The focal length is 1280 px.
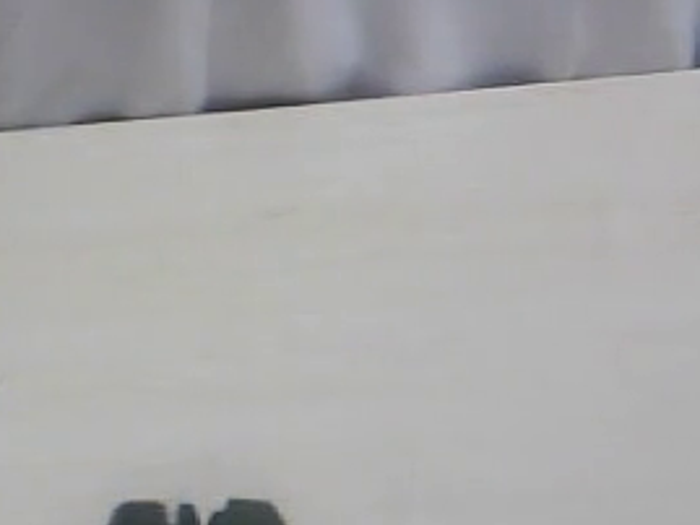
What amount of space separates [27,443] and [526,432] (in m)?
0.173

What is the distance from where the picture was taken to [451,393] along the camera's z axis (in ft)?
1.509

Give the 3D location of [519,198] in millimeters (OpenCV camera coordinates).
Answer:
(75, -28, 586)

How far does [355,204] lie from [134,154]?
5.11 inches

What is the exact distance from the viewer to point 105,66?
66.7 cm

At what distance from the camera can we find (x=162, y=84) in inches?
26.52

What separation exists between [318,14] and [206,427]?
0.282 m

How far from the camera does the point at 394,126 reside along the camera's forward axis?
0.659 meters

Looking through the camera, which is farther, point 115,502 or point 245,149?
point 245,149

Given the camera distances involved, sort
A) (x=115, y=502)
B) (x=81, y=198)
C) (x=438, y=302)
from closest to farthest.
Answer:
1. (x=115, y=502)
2. (x=438, y=302)
3. (x=81, y=198)

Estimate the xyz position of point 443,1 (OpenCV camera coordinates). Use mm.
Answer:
(47, -133, 672)

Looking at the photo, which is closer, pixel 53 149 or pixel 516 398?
pixel 516 398

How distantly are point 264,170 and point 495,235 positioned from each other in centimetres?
12.7

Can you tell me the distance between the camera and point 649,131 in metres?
0.639

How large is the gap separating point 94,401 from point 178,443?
4.3 cm

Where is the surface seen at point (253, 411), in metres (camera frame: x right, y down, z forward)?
(-0.034, 0.053, 0.453)

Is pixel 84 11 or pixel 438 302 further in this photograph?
pixel 84 11

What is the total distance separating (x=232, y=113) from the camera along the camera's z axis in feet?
2.251

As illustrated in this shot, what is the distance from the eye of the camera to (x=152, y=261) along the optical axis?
55.1cm

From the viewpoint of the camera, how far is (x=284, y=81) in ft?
2.229

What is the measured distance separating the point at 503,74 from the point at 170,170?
0.189 meters

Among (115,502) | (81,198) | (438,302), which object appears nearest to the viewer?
(115,502)

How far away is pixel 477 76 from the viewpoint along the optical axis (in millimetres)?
694
